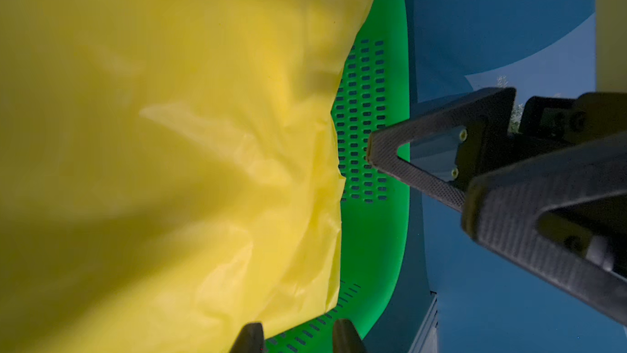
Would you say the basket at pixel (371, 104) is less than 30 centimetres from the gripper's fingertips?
Yes
